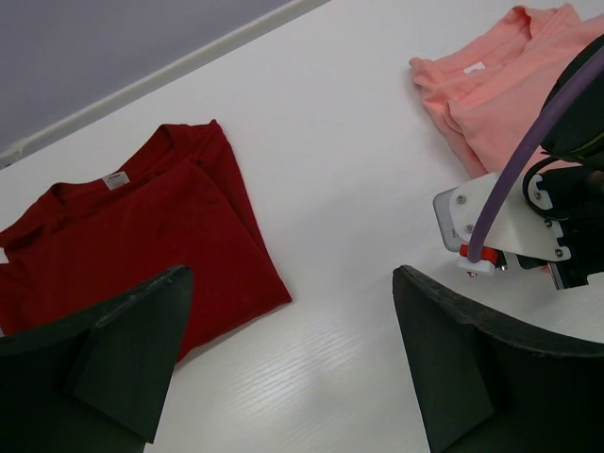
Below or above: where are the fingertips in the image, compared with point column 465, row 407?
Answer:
The fingertips appear above point column 465, row 407 in the image.
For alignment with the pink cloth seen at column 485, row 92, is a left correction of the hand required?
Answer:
No.
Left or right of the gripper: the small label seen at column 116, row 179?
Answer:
The small label seen at column 116, row 179 lies to the gripper's left.
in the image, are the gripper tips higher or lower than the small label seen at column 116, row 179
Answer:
In the image, the gripper tips appear lower than the small label seen at column 116, row 179.
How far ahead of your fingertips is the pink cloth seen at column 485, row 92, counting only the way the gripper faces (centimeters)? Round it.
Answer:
The fingertips would draw even with the pink cloth seen at column 485, row 92 after a forward move of 28 centimeters.
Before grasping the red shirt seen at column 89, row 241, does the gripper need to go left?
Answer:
Yes.
